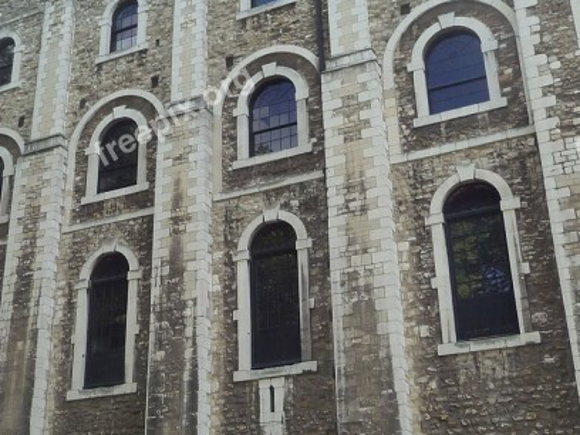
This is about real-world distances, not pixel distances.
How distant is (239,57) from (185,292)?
17.9 ft

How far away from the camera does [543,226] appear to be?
51.5 feet

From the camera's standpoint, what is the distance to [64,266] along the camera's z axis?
20.0 m

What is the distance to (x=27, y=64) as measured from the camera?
23124mm

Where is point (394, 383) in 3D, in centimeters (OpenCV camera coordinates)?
(167, 267, 1531)

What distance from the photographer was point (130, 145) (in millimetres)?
20620

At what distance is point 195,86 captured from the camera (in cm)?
1982

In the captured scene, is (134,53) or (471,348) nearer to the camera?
(471,348)

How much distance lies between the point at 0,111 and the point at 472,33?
39.5 feet

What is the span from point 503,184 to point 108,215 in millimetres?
8548

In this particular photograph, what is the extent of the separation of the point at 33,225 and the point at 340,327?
8119mm

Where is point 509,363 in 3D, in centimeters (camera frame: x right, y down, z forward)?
(348, 231, 1523)

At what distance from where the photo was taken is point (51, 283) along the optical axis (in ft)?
65.2

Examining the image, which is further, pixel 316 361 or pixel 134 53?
pixel 134 53

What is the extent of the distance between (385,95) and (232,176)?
11.5 feet

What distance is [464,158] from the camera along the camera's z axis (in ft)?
55.1

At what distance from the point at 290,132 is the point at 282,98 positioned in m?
0.88

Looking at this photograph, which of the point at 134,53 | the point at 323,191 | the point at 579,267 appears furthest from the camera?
the point at 134,53

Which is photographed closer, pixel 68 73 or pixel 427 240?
pixel 427 240

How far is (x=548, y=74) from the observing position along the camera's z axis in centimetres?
1638

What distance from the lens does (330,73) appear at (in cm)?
1809

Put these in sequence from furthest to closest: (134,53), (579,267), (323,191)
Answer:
(134,53), (323,191), (579,267)

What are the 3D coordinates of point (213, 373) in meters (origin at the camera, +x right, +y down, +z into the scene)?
(-1.44, 2.91, 17.38)
